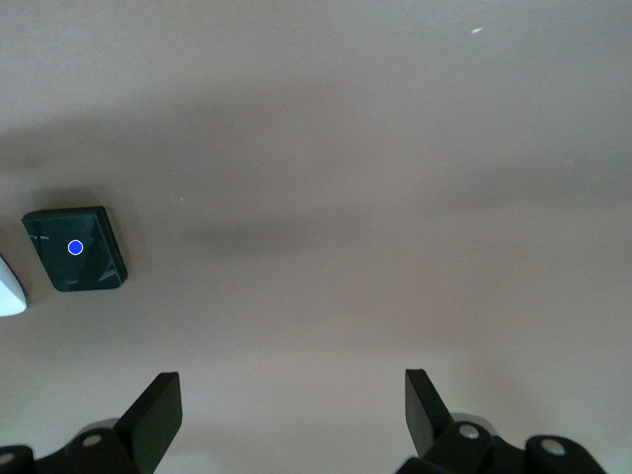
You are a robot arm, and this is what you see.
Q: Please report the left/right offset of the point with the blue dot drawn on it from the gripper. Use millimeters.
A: Left 215 mm
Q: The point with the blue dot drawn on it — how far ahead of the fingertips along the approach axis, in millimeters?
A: 198 mm
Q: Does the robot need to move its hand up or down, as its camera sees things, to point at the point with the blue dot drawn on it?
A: Up
